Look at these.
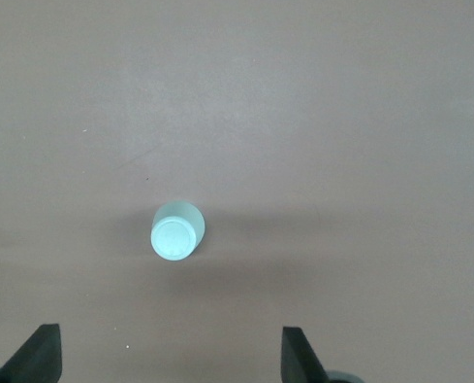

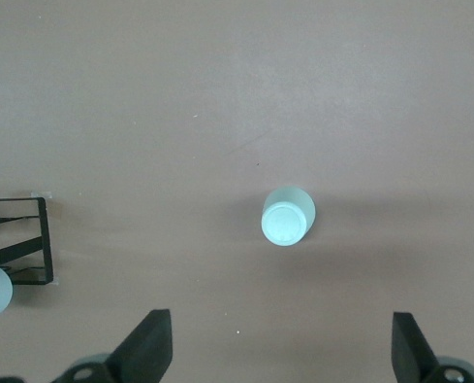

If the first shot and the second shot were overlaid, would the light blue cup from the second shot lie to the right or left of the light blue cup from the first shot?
right
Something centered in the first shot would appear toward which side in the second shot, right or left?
right
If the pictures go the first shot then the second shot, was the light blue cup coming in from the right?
no
